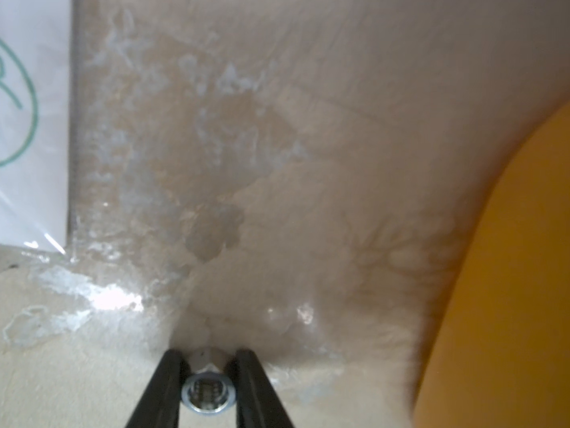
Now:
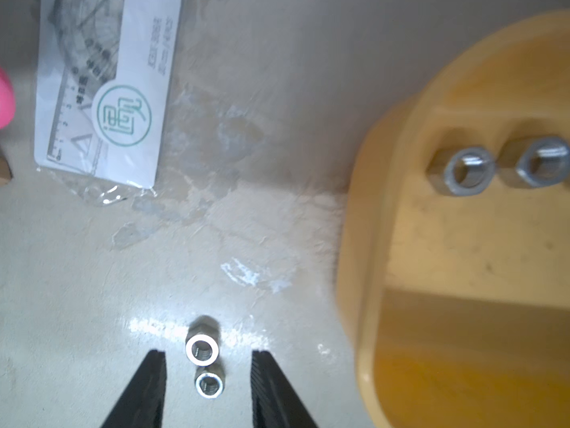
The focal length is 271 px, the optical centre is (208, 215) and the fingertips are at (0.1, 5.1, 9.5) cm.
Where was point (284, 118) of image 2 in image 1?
[344, 97]
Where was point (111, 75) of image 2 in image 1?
out of view
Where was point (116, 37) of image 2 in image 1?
out of view
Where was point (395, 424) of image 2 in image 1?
out of view
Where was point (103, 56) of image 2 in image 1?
out of view
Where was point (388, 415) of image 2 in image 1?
out of view
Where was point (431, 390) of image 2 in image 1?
out of view
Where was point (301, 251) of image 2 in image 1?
[354, 343]
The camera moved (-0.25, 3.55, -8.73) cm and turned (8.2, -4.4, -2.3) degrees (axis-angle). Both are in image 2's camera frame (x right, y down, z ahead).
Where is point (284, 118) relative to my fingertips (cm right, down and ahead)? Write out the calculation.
Same point in image 1: (344, 97)
Lens distortion: small
Without the rotation = (344, 97) rotated by (-8.2, 4.4, 2.3) degrees = (367, 143)
Parallax in x = 367 − 284 = 83 px
Pixels from centre = 367 − 208 = 159 px
Depth = (focal length × move right − pixels from centre × move ahead) ÷ parallax = (271 × (-0.25) − 159 × (-8.73)) ÷ 83 = (-67.75 − (-1388.07)) ÷ 83 = 1320.32 ÷ 83 = 15.9 cm
Right of the camera ≈ 4.5 cm
Down from the camera ≈ -5.3 cm
From the fingertips = (right, down, depth) − fingertips = (4.5, -5.3, 15.9) − (0.1, 5.1, 9.5) = (4.4, -10.4, 6.4) cm
Between the fingers? no
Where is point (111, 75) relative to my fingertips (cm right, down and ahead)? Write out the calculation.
Same point in image 1: out of view, so can't triangulate
Depth by eye ≈ 15.7 cm
Right of the camera ≈ -5.6 cm
Down from the camera ≈ -7.6 cm
From the fingertips = (right, down, depth) − fingertips = (-5.6, -7.6, 15.7) − (0.1, 5.1, 9.5) = (-5.7, -12.7, 6.2) cm
Between the fingers? no
